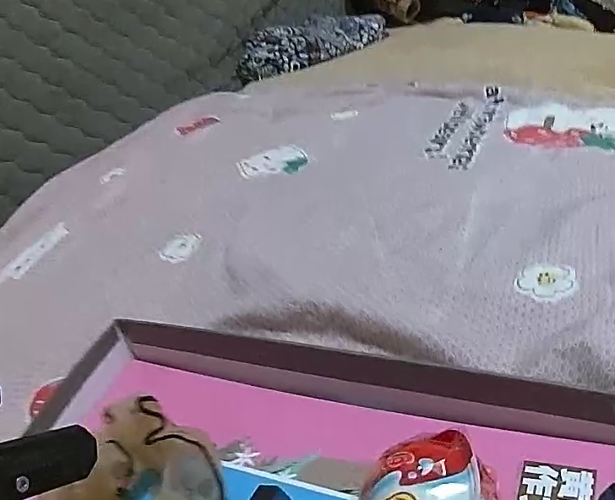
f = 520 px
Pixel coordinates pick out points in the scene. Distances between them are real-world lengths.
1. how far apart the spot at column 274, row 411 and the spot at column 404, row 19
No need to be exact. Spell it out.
one hundred forty-four centimetres
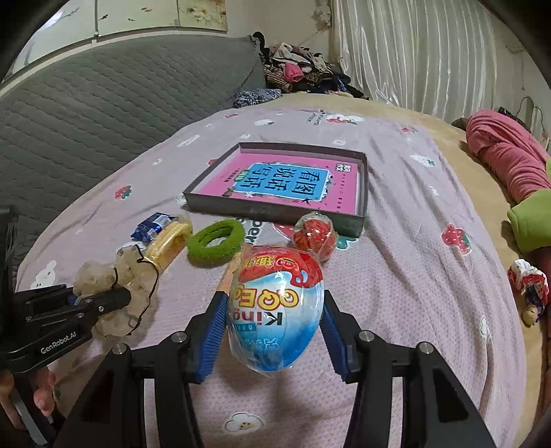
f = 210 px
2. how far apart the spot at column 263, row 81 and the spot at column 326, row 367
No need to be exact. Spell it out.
one hundred ninety-three centimetres
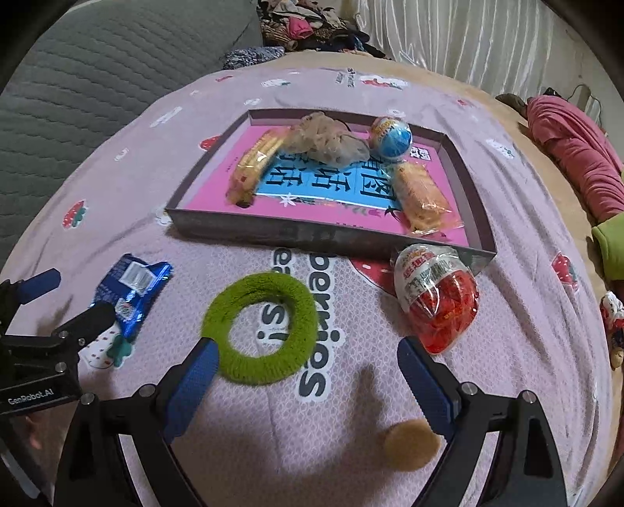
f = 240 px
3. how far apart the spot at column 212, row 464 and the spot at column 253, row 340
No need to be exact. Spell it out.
nine centimetres
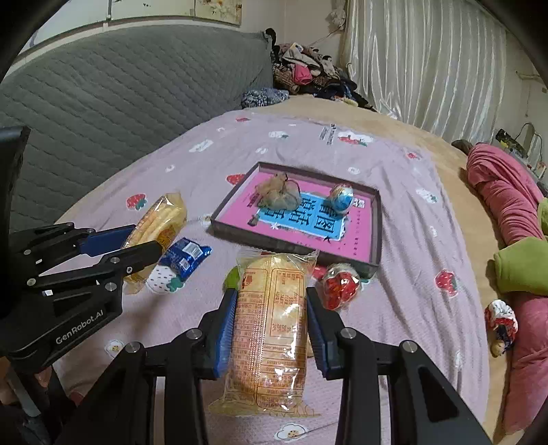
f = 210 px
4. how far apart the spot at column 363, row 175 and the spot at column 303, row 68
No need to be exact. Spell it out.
one hundred fifty-four centimetres
